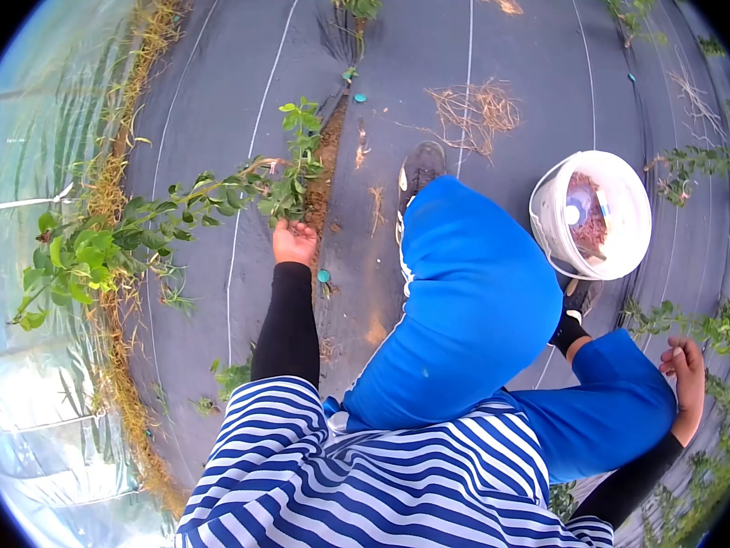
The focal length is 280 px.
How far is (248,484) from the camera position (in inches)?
5.91

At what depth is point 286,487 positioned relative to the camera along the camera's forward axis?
0.517 ft

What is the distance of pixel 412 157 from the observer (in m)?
0.581

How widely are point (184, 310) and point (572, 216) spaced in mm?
1046

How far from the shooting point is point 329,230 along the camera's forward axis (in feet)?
2.208

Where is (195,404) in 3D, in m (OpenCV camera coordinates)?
(-0.659, 0.502, 0.856)

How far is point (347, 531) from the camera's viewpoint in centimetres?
13.3

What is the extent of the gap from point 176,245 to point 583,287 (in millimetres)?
1156

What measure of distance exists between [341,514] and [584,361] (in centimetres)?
51.6

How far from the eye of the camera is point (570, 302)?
549mm

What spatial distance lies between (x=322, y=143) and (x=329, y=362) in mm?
581

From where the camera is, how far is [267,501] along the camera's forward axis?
13.8 cm

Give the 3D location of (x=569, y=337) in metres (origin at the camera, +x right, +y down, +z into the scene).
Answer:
(0.463, 0.142, 0.499)

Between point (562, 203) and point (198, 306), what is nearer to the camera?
point (562, 203)

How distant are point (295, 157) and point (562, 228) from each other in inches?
19.11

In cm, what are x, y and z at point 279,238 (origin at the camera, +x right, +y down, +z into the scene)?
(-15.8, -6.6, 50.0)

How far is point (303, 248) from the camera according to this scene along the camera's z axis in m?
0.507

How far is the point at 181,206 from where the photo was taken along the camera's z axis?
0.387 meters

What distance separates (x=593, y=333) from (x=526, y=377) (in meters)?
0.237
